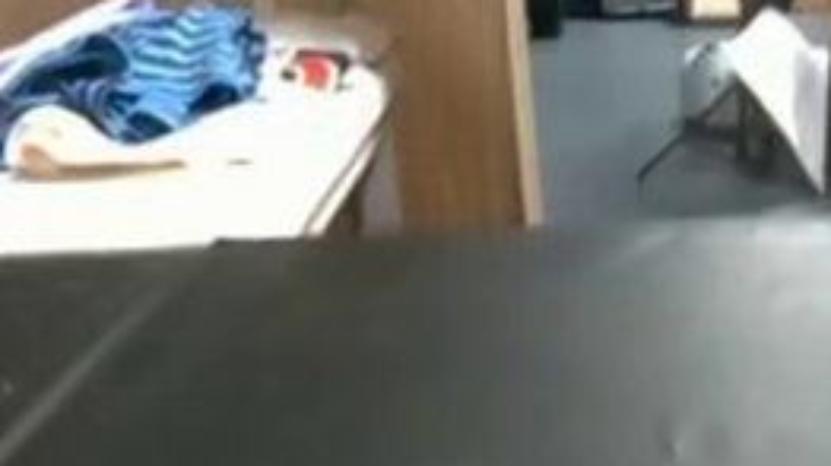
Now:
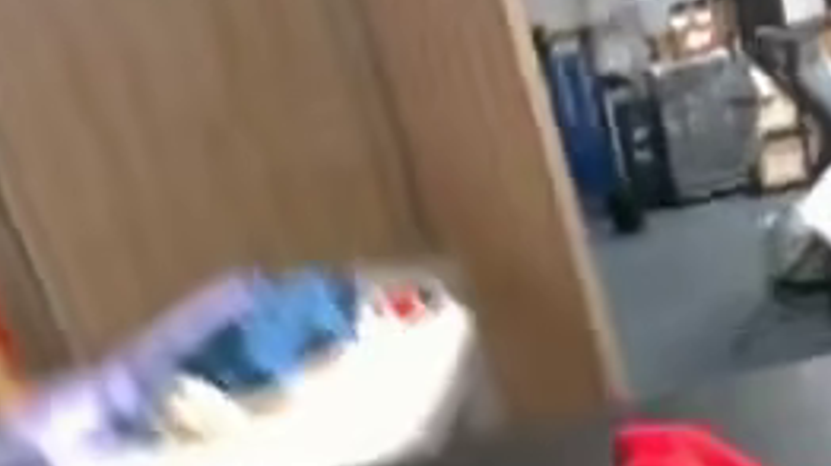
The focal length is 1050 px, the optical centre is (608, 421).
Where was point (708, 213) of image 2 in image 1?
[630, 34]
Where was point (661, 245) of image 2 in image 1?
[577, 59]
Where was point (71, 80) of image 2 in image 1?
out of view
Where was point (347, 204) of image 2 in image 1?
out of view
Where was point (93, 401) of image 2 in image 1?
out of view
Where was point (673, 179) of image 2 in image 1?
out of view
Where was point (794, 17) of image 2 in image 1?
out of view
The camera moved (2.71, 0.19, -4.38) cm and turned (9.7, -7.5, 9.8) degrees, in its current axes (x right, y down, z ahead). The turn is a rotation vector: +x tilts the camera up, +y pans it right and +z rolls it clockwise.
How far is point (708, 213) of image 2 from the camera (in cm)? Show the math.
In image 1: (630, 34)
Lens distortion: small
With the camera's turn undone = (630, 34) rotated by (-9.7, 7.5, -9.8) degrees = (715, 213)
Parallax in x = 715 - 708 = 7 px, too small to triangulate
Estimated depth ~ 559.6 cm
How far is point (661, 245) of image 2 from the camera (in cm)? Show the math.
In image 1: (577, 59)
Lens distortion: small
With the camera's turn undone = (577, 59) rotated by (-9.7, 7.5, -9.8) degrees = (669, 246)
Parallax in x = 669 - 661 = 8 px, too small to triangulate
Estimated depth ~ 519.2 cm
